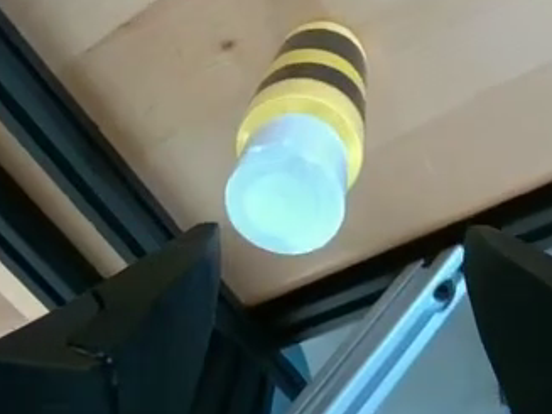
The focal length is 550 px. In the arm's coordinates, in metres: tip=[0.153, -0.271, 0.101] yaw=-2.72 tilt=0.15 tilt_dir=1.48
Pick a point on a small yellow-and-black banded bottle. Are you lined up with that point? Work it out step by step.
Small yellow-and-black banded bottle: pixel (297, 146)
Going straight down, the gripper lands at: (340, 216)
Gap right in the image ≈ -0.010 m
Gap up in the image ≈ 0.013 m
Image right, in the arm's axes = (cos(yaw), sin(yaw)) = (cos(-2.72), sin(-2.72)) = (-0.912, -0.409)
Image up, in the arm's axes = (-sin(yaw), cos(yaw)) = (0.409, -0.912)
Move = gap right × image right + gap up × image up = -0.010 × (-0.912, -0.409) + 0.013 × (0.409, -0.912) = (0.014, -0.008) m
Target = tip + move = (0.153, -0.271) + (0.014, -0.008) = (0.167, -0.279) m
Length of the move = √(0.014² + (-0.008)²) = 0.016 m
Lined up (within 0.02 m)? 0.016 < 0.02, so yes
